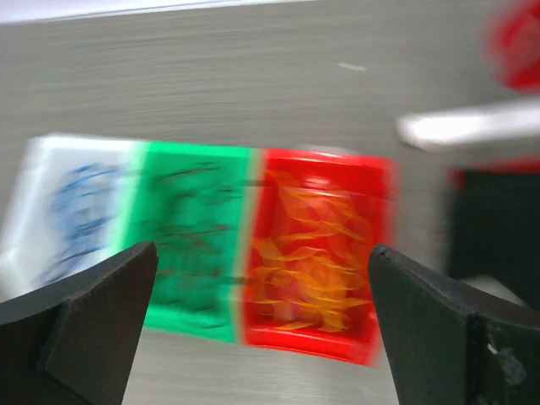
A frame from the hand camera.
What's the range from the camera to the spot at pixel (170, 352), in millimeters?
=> 378 mm
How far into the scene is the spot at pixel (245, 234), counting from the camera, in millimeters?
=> 320 mm
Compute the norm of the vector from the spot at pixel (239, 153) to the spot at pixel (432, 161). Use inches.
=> 8.3 in
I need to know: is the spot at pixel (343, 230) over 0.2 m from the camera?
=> yes
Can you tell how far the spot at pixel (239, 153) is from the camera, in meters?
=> 0.344 m
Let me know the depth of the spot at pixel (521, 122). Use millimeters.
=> 376 mm
